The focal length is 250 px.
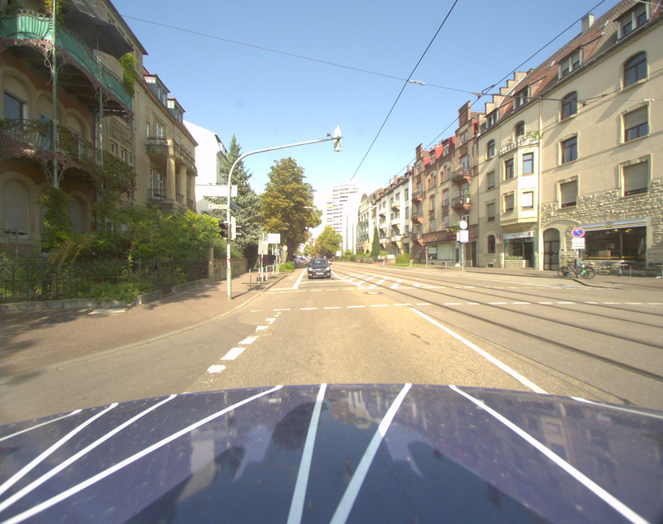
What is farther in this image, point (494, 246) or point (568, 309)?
point (494, 246)

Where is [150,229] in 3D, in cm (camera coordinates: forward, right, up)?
(1130, -842, 152)

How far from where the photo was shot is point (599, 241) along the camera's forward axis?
69.0ft

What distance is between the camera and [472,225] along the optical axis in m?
30.6

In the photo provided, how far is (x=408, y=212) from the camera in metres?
48.1

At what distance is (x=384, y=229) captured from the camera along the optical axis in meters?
58.0

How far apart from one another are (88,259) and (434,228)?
39.2 m

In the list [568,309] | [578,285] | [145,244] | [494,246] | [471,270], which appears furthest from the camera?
[494,246]

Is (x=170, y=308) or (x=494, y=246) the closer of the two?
(x=170, y=308)

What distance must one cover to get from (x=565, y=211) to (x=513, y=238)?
4.78 meters

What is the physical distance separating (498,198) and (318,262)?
21.1 m

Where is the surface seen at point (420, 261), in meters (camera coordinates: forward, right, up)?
(43.67, 15.23, 0.08)

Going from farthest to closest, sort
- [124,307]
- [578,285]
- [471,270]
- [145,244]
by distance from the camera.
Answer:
1. [471,270]
2. [578,285]
3. [145,244]
4. [124,307]

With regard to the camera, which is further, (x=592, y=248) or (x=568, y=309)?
(x=592, y=248)

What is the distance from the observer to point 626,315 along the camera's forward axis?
693 cm

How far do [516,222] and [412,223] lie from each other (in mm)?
22739

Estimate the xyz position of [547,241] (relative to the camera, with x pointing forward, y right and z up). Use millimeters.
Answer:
(22171, 18588, 1805)

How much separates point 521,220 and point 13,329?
1198 inches

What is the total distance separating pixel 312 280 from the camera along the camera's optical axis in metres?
17.9

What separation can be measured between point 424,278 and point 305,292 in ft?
32.9

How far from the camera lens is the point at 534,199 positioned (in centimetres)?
2262

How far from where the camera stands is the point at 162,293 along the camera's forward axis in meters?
8.82

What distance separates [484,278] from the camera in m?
20.5
